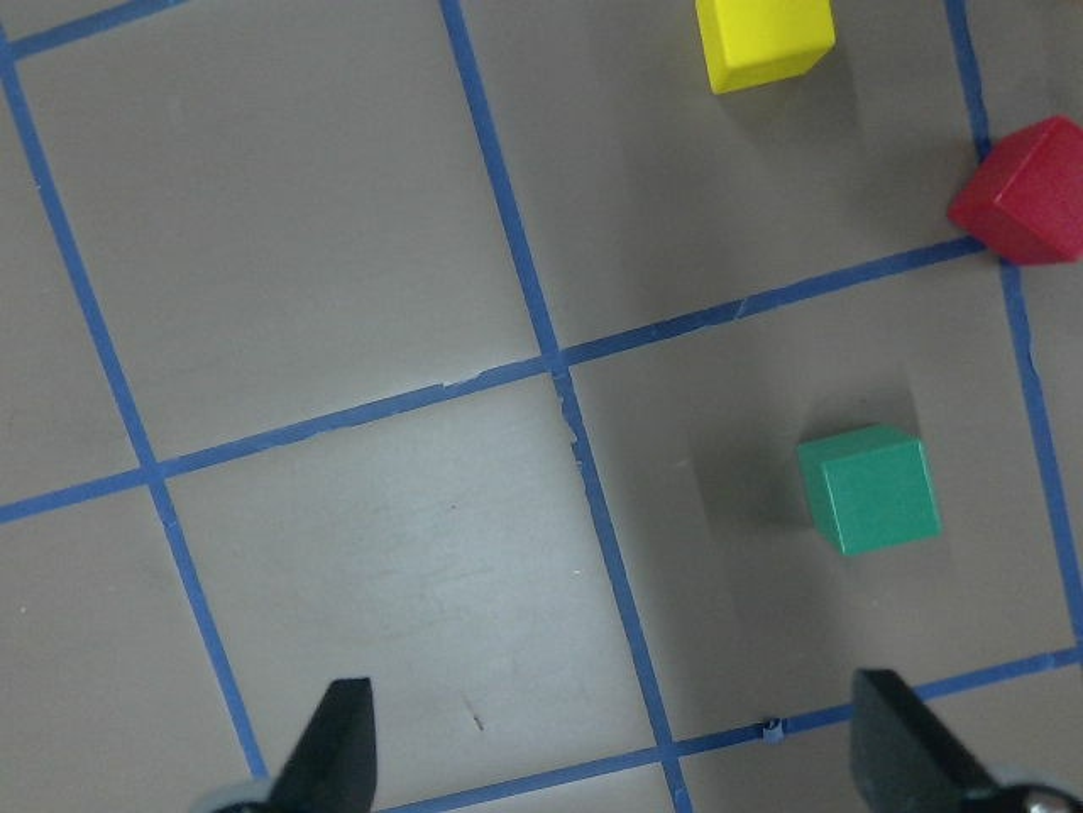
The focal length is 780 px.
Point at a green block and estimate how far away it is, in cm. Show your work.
Location: (872, 492)
Edges: (855, 429), (882, 548)
Size in pixels = sqrt((882 - 855)^2 + (548 - 429)^2) = 122 px
Real size ≈ 6.3 cm
Depth = focal length * real size / size in pixels = 780 * 6.3 / 122 = 40.3 cm
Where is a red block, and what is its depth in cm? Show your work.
Location: (1021, 193)
Edges: (1015, 132), (1015, 265)
Size in pixels = 265 - 132 = 133 px
Real size ≈ 6.4 cm
Depth = focal length * real size / size in pixels = 780 * 6.4 / 133 = 37.5 cm
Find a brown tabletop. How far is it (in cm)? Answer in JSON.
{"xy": [320, 253], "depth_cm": 42.3}
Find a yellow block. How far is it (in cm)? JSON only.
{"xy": [769, 41], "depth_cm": 35.0}
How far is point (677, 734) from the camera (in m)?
0.453
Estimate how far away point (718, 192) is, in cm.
40.8
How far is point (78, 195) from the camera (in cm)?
42.5
